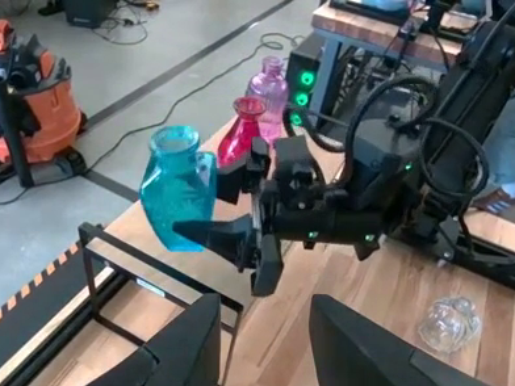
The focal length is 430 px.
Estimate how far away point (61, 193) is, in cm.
197.8
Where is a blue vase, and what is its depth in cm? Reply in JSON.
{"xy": [179, 188], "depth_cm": 39.3}
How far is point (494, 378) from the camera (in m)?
0.595
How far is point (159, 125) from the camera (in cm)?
250.1
